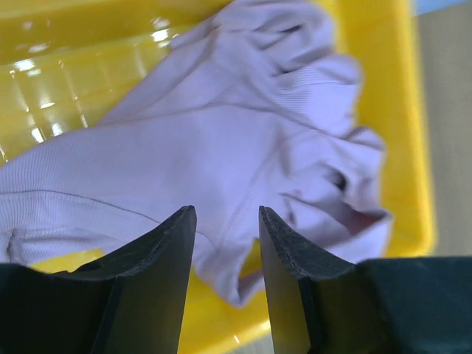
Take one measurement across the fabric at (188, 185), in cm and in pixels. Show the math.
True span ≈ 18.4 cm
Edges: (148, 75), (232, 304)
Apparent span = √((232 − 148)² + (304 − 75)²) = 244 px
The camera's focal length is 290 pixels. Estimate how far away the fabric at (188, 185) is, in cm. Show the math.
Distance = focal length × true span / apparent span = 290 × 18.4 / 244 = 21.9 cm
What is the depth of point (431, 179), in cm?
30.6
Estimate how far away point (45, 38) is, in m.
0.167
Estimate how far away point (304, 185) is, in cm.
24.7
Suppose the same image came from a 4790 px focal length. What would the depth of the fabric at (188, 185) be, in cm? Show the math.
Distance = focal length × true span / apparent span = 4790 × 18.4 / 244 = 361.2 cm
